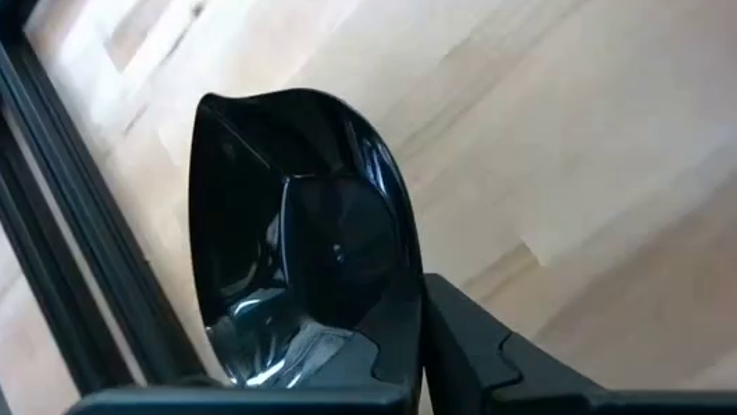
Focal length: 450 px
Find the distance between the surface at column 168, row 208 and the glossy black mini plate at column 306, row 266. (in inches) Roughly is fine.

Just about 6 inches.

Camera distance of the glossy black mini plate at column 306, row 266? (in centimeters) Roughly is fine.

It's roughly 14 centimeters from the lens.

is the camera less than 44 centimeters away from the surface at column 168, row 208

Yes

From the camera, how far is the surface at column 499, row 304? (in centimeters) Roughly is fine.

It's 17 centimeters away.

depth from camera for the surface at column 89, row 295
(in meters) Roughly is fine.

Depth: 0.27 meters.

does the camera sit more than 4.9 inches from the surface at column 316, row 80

Yes

